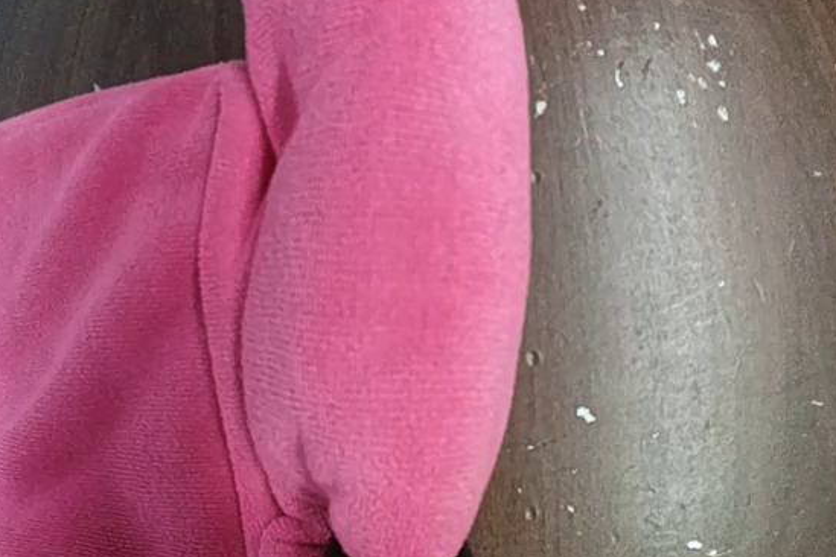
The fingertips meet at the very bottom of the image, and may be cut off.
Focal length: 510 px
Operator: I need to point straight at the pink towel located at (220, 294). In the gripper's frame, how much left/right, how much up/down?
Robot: 36 millimeters left, then 41 millimeters up
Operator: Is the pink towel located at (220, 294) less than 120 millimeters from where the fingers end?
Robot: yes
